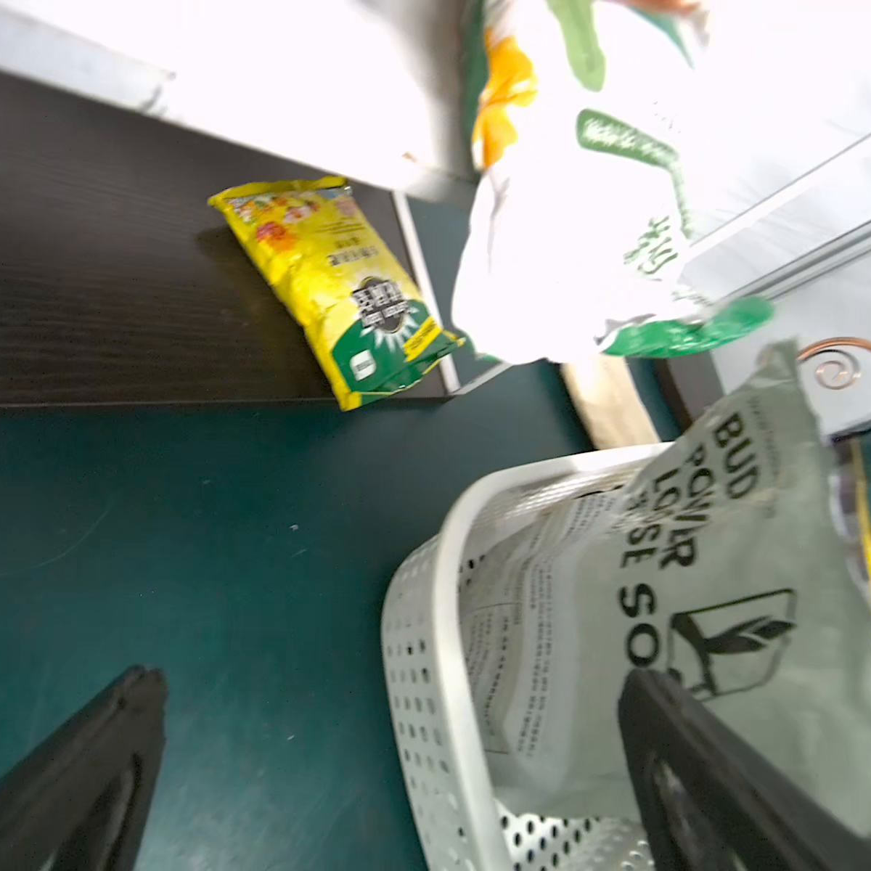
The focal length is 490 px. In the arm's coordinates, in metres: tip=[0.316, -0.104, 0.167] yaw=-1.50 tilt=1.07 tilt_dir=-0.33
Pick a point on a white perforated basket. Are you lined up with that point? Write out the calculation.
White perforated basket: pixel (472, 832)
Going straight down, the gripper lands at: (185, 693)
Gap right in the image ≈ 0.085 m
Gap up in the image ≈ -0.042 m
Image right, in the arm's axes = (cos(yaw), sin(yaw)) = (cos(-1.50), sin(-1.50)) = (0.071, -0.997)
Image up, in the arm's axes = (-sin(yaw), cos(yaw)) = (0.997, 0.071)
Move = gap right * image right + gap up * image up = 0.085 * (0.071, -0.997) + (-0.042) * (0.997, 0.071) = (-0.036, -0.088) m
New position = tip + move = (0.316, -0.104) + (-0.036, -0.088) = (0.280, -0.192) m
Length of the move = sqrt((-0.036)^2 + (-0.088)^2) = 0.095 m
Lined up (within 0.02 m)? 0.095 >= 0.02, so no
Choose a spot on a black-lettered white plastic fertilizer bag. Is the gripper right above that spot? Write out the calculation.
Black-lettered white plastic fertilizer bag: pixel (685, 573)
Going straight down, the gripper lands at: (185, 693)
Gap right in the image ≈ 0.112 m
Gap up in the image ≈ 0.033 m
Image right, in the arm's axes = (cos(yaw), sin(yaw)) = (cos(-1.50), sin(-1.50)) = (0.071, -0.997)
Image up, in the arm's axes = (-sin(yaw), cos(yaw)) = (0.997, 0.071)
Move = gap right * image right + gap up * image up = 0.112 * (0.071, -0.997) + 0.033 * (0.997, 0.071) = (0.041, -0.109) m
New position = tip + move = (0.316, -0.104) + (0.041, -0.109) = (0.357, -0.213) m
Length of the move = sqrt(0.041^2 + (-0.109)^2) = 0.116 m
Lined up (within 0.02 m)? 0.116 >= 0.02, so no
